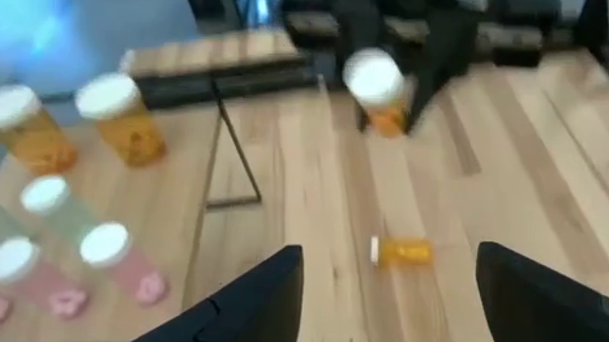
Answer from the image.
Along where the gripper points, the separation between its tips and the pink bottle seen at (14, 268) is 4 in.
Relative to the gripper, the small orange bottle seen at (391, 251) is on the right.
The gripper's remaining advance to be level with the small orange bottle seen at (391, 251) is 12 in.
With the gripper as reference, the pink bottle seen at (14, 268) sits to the left.
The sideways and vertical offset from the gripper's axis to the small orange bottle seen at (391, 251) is 1 in to the right and 6 in down.
